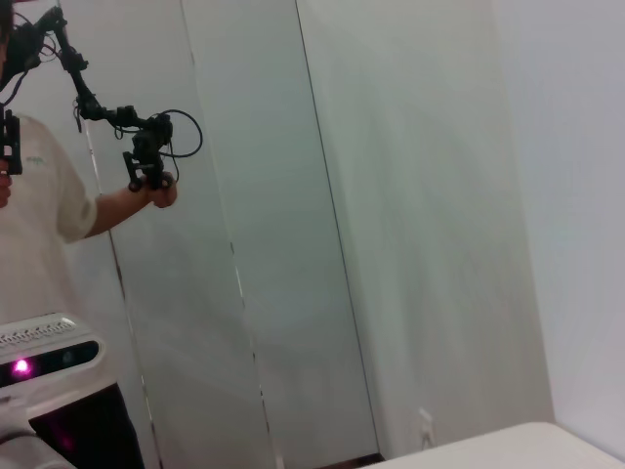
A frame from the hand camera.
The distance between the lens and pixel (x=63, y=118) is 68.9 inches.
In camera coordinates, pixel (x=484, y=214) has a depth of 43.0 inches.
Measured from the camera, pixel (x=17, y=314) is 41.5 inches away.
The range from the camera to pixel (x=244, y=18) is 74.7 inches.
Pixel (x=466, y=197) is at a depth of 45.0 inches.
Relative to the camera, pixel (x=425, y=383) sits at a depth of 58.7 inches.
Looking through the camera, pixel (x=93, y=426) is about 46.0 inches away.
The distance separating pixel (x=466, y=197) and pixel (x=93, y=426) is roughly 33.6 inches.
